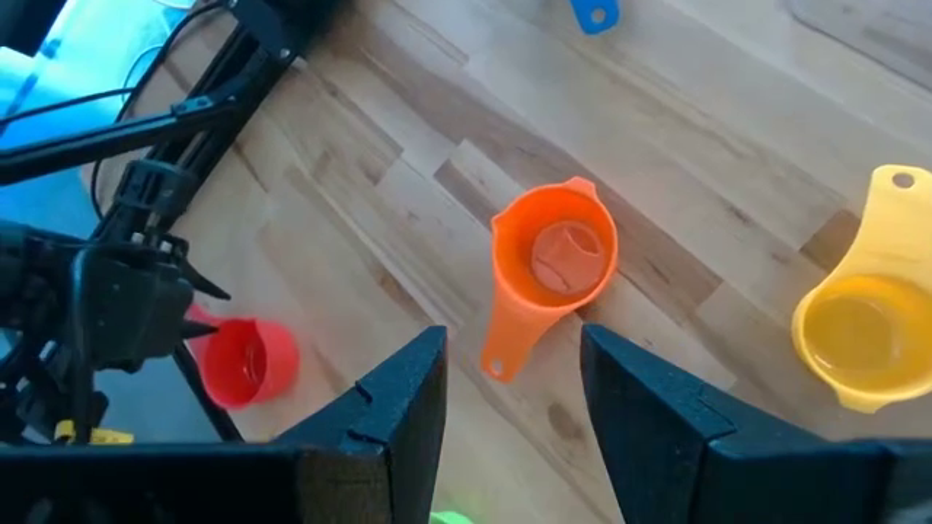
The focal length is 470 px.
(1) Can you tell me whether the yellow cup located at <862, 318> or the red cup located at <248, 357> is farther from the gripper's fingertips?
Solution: red cup
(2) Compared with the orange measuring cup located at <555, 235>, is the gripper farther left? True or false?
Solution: true
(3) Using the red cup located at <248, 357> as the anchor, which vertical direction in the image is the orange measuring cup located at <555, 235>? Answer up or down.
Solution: up
